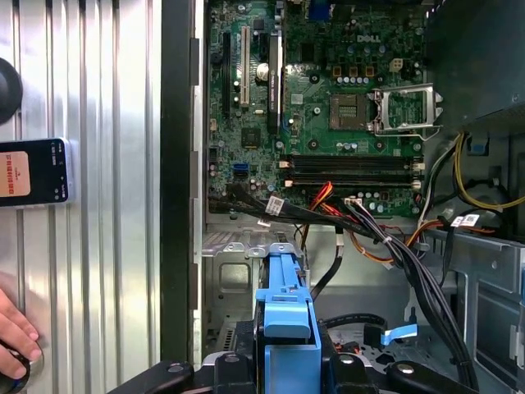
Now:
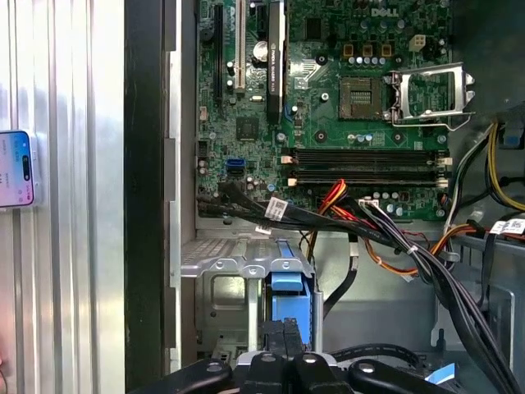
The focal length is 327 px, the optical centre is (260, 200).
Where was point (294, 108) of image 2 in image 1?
[291, 121]
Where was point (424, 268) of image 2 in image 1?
[396, 254]
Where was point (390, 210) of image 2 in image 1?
[372, 207]
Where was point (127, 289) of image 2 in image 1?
[162, 264]
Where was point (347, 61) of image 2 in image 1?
[336, 80]
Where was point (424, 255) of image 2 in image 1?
[397, 245]
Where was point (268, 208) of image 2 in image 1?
[268, 204]
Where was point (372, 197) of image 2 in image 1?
[357, 196]
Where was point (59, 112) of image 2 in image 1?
[89, 122]
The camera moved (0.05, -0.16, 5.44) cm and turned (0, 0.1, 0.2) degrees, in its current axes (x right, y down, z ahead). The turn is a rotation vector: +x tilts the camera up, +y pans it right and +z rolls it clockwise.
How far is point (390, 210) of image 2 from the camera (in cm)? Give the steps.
Same point in image 1: (372, 207)
Lens distortion: small
With the camera's turn undone = (372, 207) rotated by (0, -0.1, -0.2) degrees = (371, 207)
Disparity in x = 371 - 390 = -19 px
Pixels from centre = 371 - 260 = 111 px
Depth = (focal length · move right - pixels from centre · move ahead) / disparity = (327 · 0.05 - 111 · 5.44) / (-19) = (16.35 - 603.84) / (-19) = -587.49 / (-19) = 30.9 cm
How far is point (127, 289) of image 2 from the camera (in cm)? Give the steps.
Same point in image 1: (162, 264)
Lens distortion: small
With the camera's turn undone = (162, 264) rotated by (0, -0.1, -0.2) degrees = (162, 264)
Disparity in x = 162 - 127 = 35 px
Pixels from centre = 162 - 260 = -98 px
Depth = (focal length · move right - pixels from centre · move ahead) / disparity = (327 · 0.05 - (-98) · 5.44) / 35 = (16.35 - (-533.12)) / 35 = 549.47 / 35 = 15.7 cm
